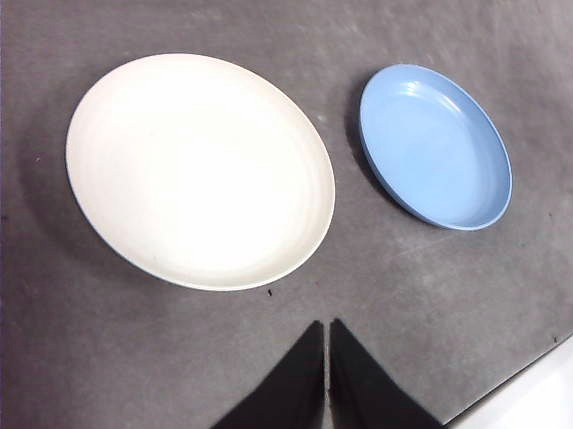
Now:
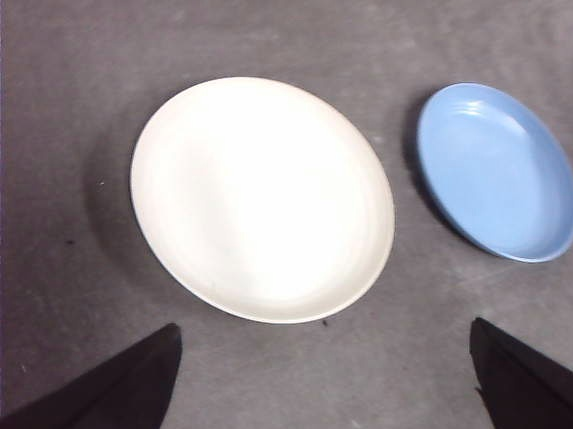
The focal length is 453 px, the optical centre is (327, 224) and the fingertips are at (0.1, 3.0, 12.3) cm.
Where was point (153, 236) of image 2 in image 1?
[92, 211]
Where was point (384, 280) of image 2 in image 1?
[328, 251]
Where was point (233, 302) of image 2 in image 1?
[175, 273]
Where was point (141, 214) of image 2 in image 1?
[78, 189]
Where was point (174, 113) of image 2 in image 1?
[110, 89]
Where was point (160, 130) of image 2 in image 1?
[96, 106]
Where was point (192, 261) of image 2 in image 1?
[132, 235]
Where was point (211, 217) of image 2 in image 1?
[152, 192]
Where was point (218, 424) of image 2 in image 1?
[163, 392]
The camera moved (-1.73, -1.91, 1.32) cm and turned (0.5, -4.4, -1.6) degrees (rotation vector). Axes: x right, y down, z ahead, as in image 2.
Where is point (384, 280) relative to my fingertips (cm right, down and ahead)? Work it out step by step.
Match in image 1: (328, 251)
Lens distortion: small
Corrected for the turn = (328, 251) rotated by (-0.5, 4.4, 1.6) degrees = (362, 256)
Parallax in y = 256 - 280 = -24 px
Pixels from centre = 256 - 224 = 32 px
Depth = (focal length * move down - pixels from centre * move ahead) / parallax = (453 * (-1.91) - 32 * 1.32) / (-24) = (-865.23 - 42.24) / (-24) = -907.47 / (-24) = 37.8 cm
Right of the camera = (x - centre x) * depth / focal length = (384 - 327) * 37.8 / 453 = 4.8 cm
Down from the camera = (y - centre y) * depth / focal length = (280 - 224) * 37.8 / 453 = 4.7 cm
From the fingertips = (right, down, depth) - fingertips = (4.8, 4.7, 37.8) - (0.1, 3.0, 12.3) = (4.7, 1.7, 25.5) cm
If I closed now, would that point be between the fingertips? no
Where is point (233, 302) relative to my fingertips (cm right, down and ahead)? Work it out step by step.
Match in image 1: (175, 273)
Lens distortion: small
Corrected for the turn = (175, 273) rotated by (-0.5, 4.4, 1.6) degrees = (211, 272)
Parallax in y = 272 - 302 = -30 px
Pixels from centre = 272 - 224 = 48 px
Depth = (focal length * move down - pixels from centre * move ahead) / parallax = (453 * (-1.91) - 48 * 1.32) / (-30) = (-865.23 - 63.36) / (-30) = -928.59 / (-30) = 31.0 cm
Right of the camera = (x - centre x) * depth / focal length = (233 - 327) * 31.0 / 453 = -6.4 cm
Down from the camera = (y - centre y) * depth / focal length = (302 - 224) * 31.0 / 453 = 5.3 cm
From the fingertips = (right, down, depth) - fingertips = (-6.4, 5.3, 31.0) - (0.1, 3.0, 12.3) = (-6.5, 2.3, 18.7) cm
If I closed now, would that point be between the fingertips? no
